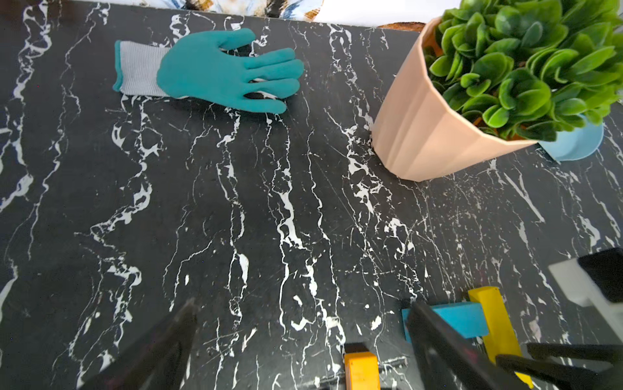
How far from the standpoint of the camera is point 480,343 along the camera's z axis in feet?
0.771

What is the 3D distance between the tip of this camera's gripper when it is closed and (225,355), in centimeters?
15.4

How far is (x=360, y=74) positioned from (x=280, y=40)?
0.131 m

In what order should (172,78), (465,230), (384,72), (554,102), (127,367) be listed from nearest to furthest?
(127,367) → (554,102) → (172,78) → (465,230) → (384,72)

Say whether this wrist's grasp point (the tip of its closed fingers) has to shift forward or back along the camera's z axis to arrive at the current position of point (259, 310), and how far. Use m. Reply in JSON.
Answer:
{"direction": "forward", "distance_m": 0.118}

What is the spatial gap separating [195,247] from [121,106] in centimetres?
18.1

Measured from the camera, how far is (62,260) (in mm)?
198

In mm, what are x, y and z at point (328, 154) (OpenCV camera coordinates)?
(31, -44, 281)

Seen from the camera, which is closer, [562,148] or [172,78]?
[172,78]

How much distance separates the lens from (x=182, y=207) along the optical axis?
9.07 inches

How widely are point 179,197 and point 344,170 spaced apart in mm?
193

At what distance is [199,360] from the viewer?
0.193 metres

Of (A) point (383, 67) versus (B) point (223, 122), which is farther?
(A) point (383, 67)

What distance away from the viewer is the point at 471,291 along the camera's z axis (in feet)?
0.827

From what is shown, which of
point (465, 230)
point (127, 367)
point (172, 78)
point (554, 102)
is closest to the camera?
point (127, 367)

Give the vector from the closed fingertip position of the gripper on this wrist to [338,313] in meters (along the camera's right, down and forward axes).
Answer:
(0.035, 0.068, 0.130)

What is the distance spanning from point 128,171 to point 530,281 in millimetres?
493

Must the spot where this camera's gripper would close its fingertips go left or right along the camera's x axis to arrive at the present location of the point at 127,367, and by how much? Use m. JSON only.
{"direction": "left", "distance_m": 0.051}

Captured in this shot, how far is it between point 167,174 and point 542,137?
0.348 m

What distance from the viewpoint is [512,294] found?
26.5 centimetres

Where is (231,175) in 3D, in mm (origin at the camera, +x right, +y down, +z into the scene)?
(-84, -17, 250)

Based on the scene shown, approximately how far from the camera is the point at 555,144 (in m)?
0.356

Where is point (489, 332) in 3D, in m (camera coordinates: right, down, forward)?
(0.195, 0.140, 0.229)

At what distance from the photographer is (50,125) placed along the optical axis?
0.764ft

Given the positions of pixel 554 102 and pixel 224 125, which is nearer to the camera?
pixel 554 102

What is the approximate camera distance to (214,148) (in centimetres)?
25.7

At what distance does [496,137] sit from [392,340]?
0.202 metres
